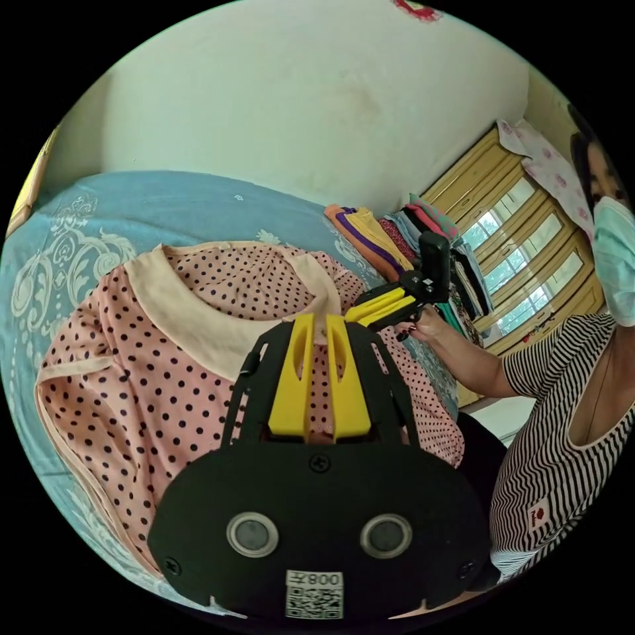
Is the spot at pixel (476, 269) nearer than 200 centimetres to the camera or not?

Yes.

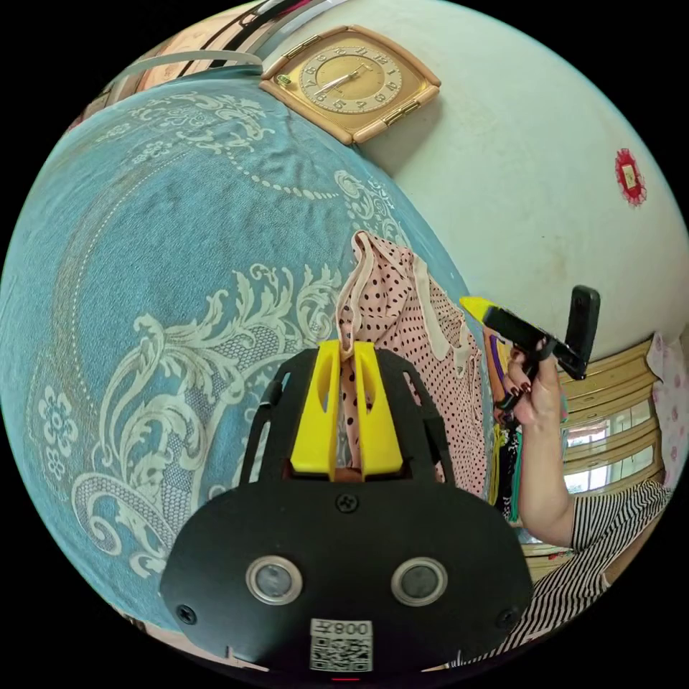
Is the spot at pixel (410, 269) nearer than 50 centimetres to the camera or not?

Yes.

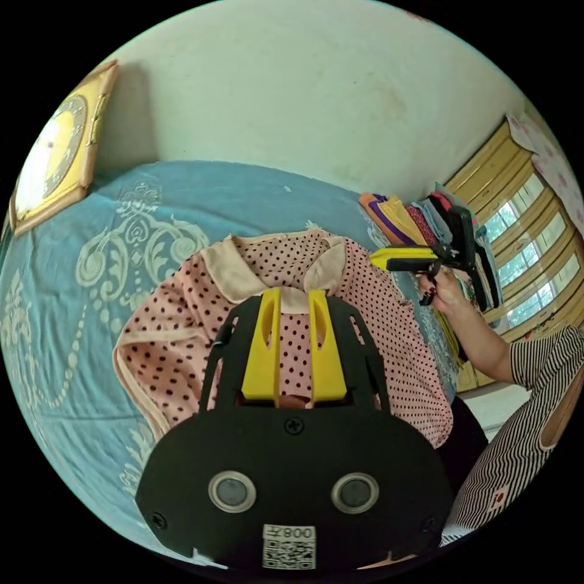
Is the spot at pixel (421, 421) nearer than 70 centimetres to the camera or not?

Yes.

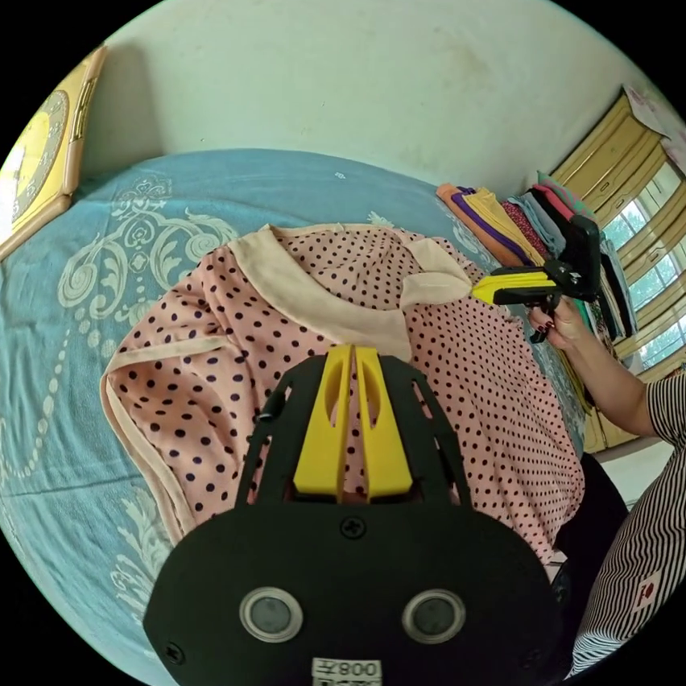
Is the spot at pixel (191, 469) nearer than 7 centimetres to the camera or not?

No.

